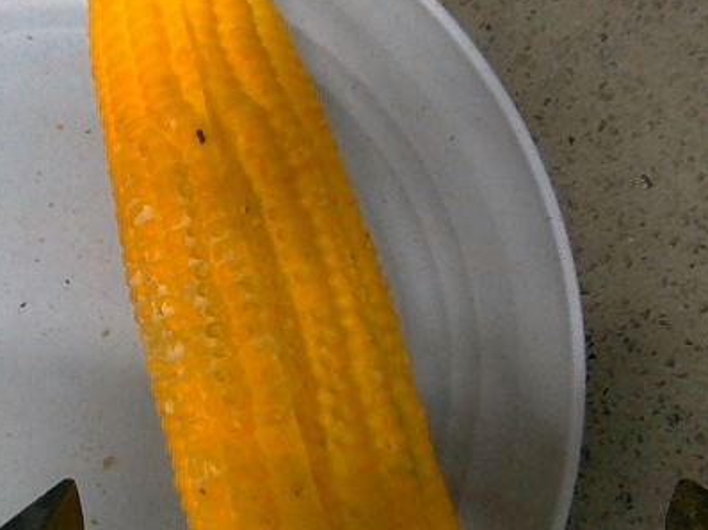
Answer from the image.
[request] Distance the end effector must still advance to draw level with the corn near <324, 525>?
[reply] Roughly 11 mm.
